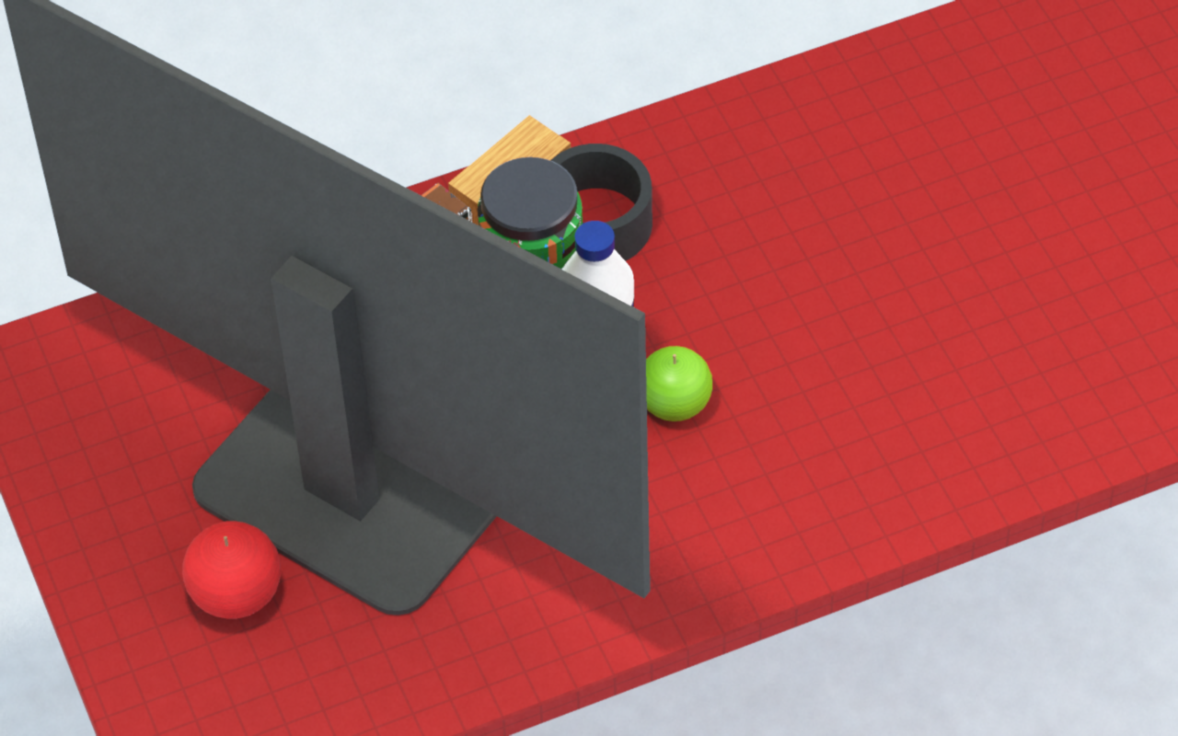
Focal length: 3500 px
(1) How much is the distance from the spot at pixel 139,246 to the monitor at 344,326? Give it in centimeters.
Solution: 23 centimeters
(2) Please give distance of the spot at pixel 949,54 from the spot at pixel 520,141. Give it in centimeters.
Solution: 39 centimeters
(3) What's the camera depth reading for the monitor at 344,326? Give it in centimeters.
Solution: 254 centimeters
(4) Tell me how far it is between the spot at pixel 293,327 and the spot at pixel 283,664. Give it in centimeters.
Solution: 27 centimeters
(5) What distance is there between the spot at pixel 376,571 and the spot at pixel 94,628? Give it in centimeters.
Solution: 22 centimeters
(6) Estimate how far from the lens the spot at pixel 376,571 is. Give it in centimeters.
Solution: 270 centimeters
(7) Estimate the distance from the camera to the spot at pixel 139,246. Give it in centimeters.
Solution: 268 centimeters
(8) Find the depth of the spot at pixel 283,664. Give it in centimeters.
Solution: 266 centimeters
